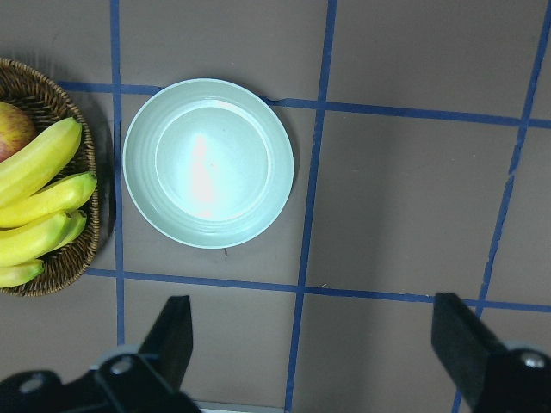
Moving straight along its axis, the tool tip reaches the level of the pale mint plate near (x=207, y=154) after 32.9 cm.
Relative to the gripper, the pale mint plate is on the left.
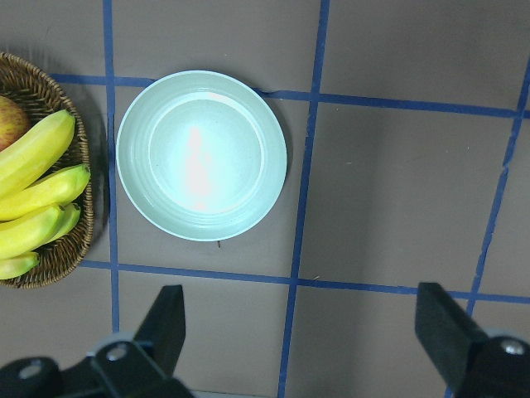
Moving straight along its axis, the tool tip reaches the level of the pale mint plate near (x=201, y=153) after 31.1 cm.
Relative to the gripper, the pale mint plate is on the left.
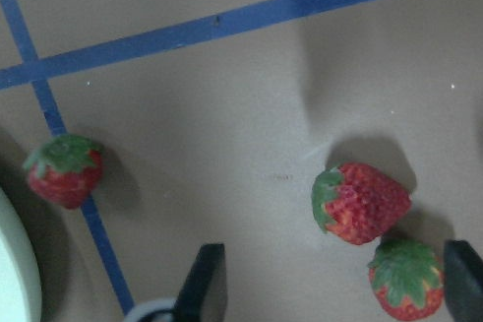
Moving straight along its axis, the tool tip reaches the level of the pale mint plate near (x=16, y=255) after 6.0 cm.
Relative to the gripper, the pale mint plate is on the left.
